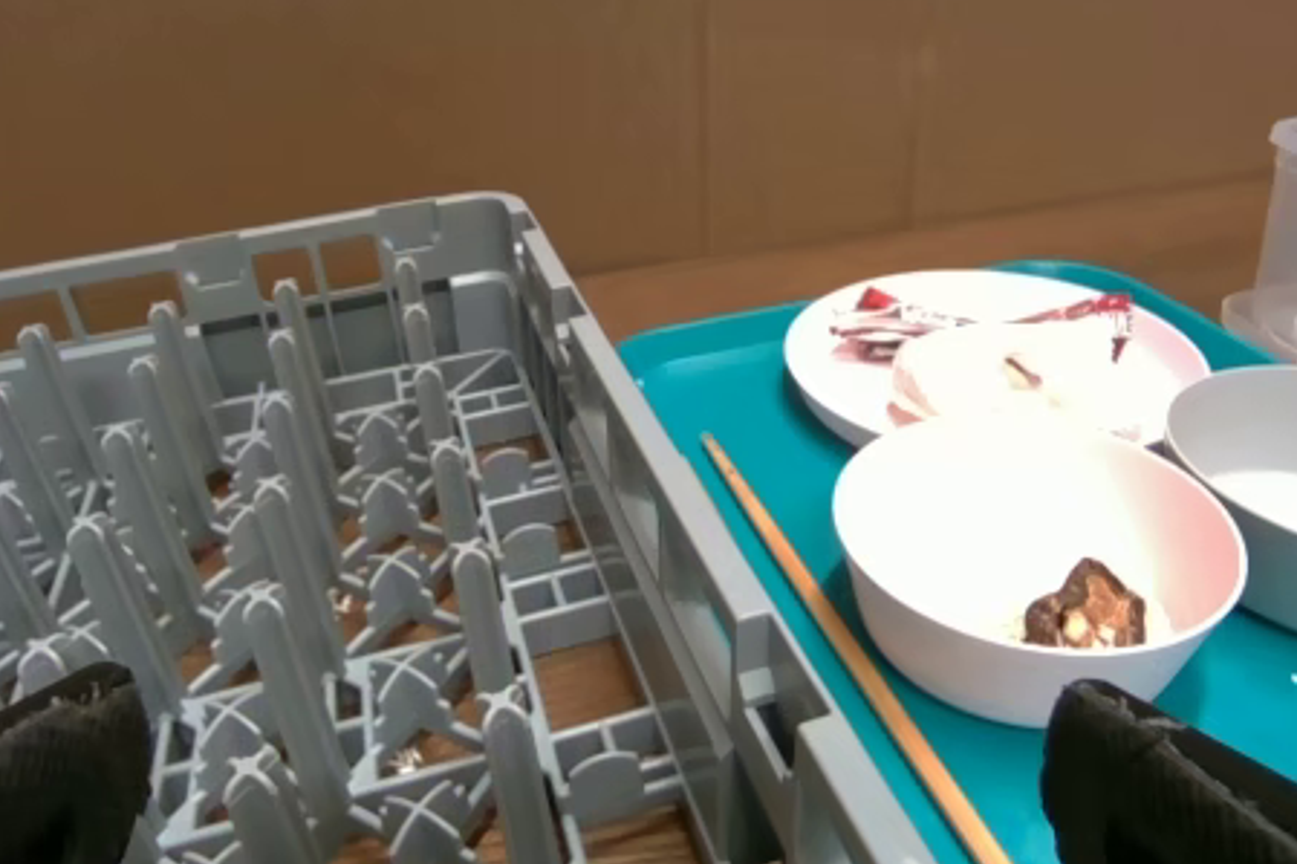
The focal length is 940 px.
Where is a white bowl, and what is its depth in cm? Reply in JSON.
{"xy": [980, 498], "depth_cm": 34.0}
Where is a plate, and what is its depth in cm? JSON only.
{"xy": [844, 382], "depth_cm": 45.6}
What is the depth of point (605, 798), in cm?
26.9
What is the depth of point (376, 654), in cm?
31.7
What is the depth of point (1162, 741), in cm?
7.8
